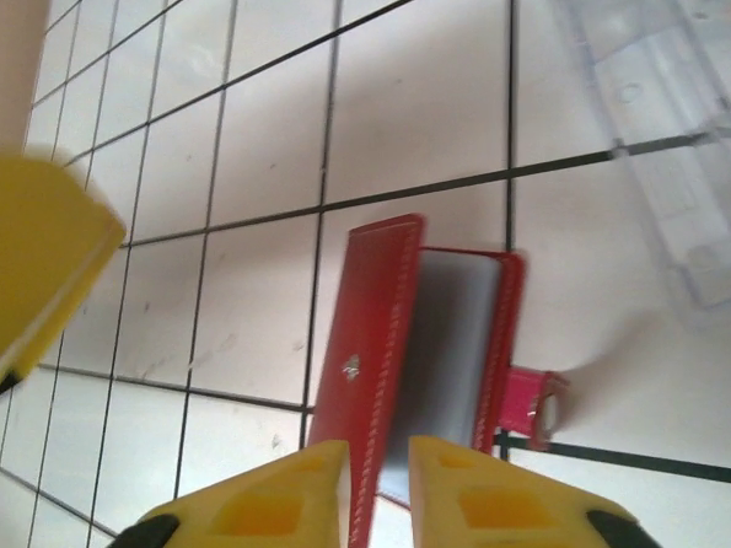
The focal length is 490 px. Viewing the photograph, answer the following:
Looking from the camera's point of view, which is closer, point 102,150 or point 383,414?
point 383,414

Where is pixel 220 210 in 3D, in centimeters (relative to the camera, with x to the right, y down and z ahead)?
(-9.1, -3.9, 30.5)

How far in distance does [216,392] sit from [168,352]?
0.192 feet

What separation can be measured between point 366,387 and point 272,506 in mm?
90

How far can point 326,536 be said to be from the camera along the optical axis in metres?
0.059

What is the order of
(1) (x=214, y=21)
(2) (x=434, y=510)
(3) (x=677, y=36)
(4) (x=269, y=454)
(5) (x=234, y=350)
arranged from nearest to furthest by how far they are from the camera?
(2) (x=434, y=510) → (3) (x=677, y=36) → (4) (x=269, y=454) → (5) (x=234, y=350) → (1) (x=214, y=21)

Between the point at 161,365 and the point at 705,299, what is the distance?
296mm

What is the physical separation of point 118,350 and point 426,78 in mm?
288

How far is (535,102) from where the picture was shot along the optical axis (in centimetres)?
18.7

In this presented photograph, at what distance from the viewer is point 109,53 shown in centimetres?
46.5

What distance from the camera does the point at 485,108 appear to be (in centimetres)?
20.0

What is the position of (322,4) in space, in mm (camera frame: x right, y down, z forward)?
(-25, -154, 279)

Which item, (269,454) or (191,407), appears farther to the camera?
(191,407)

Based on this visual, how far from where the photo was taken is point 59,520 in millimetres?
365

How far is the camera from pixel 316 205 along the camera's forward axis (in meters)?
0.252

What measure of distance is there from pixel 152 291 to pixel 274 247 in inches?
4.94

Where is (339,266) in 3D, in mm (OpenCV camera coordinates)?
(-12, -4, 234)

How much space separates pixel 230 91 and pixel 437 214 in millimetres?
192

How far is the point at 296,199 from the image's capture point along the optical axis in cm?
26.2

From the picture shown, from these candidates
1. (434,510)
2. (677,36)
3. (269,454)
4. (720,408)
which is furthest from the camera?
(269,454)

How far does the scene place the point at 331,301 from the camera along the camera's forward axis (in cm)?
23.4

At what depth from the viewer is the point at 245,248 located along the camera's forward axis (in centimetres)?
28.2

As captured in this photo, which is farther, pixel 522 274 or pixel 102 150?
pixel 102 150
